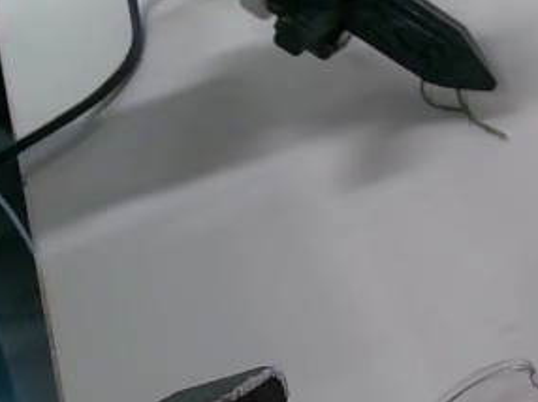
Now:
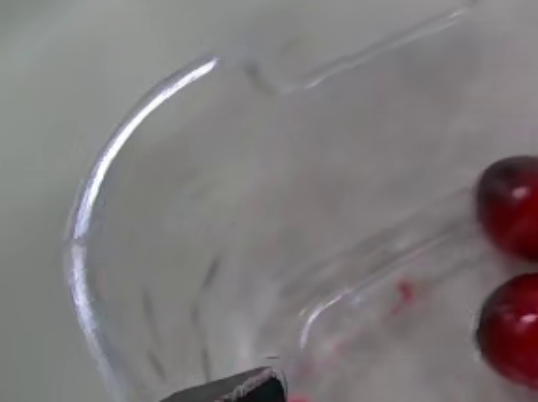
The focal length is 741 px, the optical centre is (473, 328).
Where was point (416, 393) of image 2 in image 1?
out of view
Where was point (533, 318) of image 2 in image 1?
out of view
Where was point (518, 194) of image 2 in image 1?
out of view
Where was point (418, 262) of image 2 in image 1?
out of view
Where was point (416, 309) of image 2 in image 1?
out of view
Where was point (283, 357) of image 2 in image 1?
out of view
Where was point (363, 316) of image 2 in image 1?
out of view
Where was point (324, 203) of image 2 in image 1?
out of view
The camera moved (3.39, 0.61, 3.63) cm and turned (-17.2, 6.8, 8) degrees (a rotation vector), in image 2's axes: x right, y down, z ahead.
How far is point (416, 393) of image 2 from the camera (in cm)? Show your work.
Match in image 1: out of view, so can't triangulate
Estimated depth ~ 19.5 cm
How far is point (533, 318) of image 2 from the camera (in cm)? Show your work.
Match in image 1: out of view, so can't triangulate
Estimated depth ~ 17.6 cm
